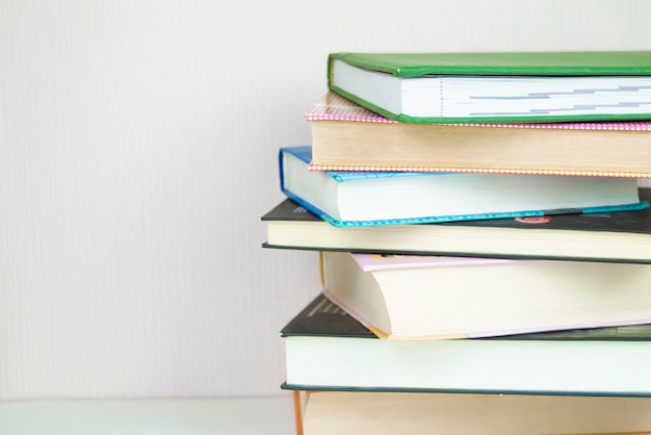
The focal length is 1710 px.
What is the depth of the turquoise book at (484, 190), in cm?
83.8
